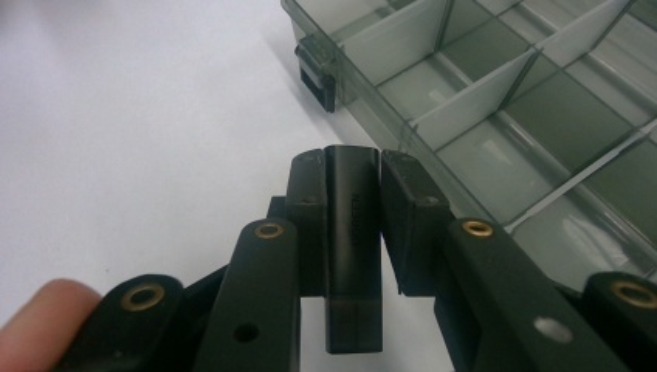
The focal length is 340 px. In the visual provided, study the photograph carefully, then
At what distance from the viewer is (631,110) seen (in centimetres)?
16.4

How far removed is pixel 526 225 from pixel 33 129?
262mm

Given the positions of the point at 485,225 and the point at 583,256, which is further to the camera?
the point at 583,256

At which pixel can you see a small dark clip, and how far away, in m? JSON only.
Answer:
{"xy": [354, 233], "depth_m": 0.097}

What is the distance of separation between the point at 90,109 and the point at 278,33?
0.384 ft

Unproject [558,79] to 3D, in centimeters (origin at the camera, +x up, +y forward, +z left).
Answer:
(4.2, 13.2, -9.1)

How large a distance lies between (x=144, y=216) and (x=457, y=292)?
15.0 centimetres

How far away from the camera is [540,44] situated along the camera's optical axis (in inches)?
5.26

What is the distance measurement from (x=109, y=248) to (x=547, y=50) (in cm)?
21.5

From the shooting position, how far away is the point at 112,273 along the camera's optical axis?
153 millimetres

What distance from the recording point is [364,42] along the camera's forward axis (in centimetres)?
14.8

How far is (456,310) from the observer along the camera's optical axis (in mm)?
67

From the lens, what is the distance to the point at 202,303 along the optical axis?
2.71 inches

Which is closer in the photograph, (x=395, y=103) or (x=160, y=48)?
(x=395, y=103)

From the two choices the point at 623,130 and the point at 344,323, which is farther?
the point at 623,130

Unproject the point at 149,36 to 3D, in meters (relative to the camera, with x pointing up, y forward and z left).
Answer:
(0.095, 0.211, 0.112)

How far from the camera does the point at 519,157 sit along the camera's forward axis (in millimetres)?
159

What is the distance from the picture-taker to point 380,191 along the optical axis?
0.10 m
